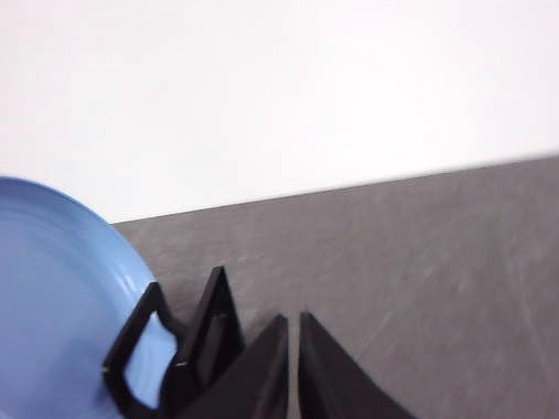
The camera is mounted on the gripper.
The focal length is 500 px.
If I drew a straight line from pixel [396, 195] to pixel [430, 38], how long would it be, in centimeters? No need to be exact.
Around 21 centimeters.

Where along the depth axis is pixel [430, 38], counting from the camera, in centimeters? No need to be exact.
Around 63 centimeters.

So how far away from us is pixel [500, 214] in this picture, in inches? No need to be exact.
Around 22 inches.

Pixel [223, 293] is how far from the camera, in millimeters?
Around 385 millimeters.

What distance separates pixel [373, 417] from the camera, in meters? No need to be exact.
Around 0.08 meters.

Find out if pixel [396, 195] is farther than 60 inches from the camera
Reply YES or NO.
NO.

